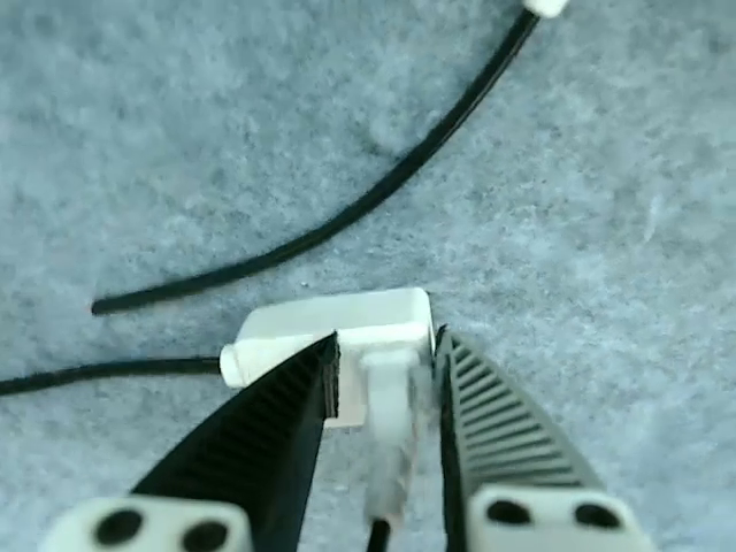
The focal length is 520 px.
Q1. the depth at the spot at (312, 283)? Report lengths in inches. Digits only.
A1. 5.1

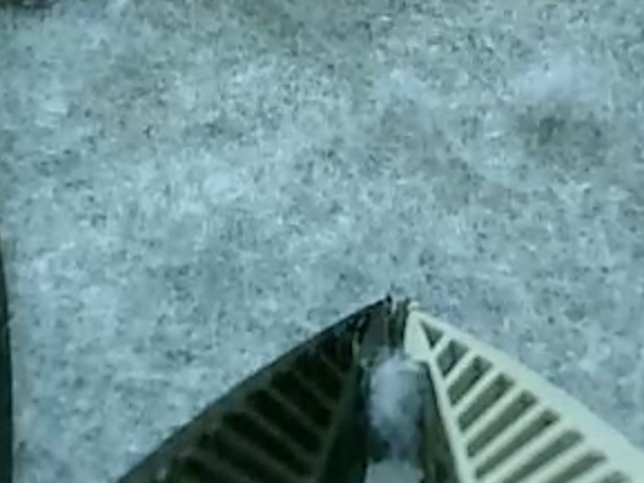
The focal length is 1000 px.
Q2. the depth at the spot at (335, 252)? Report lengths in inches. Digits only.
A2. 6.0

